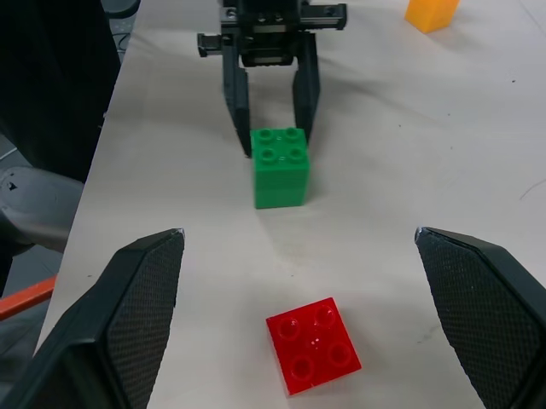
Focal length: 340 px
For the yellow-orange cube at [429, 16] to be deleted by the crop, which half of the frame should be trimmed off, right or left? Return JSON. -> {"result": "right"}
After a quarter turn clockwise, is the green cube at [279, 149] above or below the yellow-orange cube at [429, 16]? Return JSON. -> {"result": "above"}
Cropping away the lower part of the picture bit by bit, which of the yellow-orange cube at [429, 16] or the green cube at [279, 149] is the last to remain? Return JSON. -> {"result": "the yellow-orange cube"}
